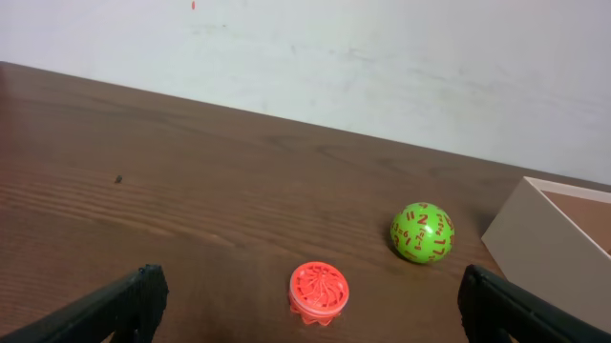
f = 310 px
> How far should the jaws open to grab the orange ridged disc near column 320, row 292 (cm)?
5.2 cm, roughly.
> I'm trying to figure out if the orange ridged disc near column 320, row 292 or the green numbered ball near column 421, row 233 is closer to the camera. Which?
Pretty sure it's the orange ridged disc.
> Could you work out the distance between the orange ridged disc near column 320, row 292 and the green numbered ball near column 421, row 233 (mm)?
Around 125 mm, point to point.
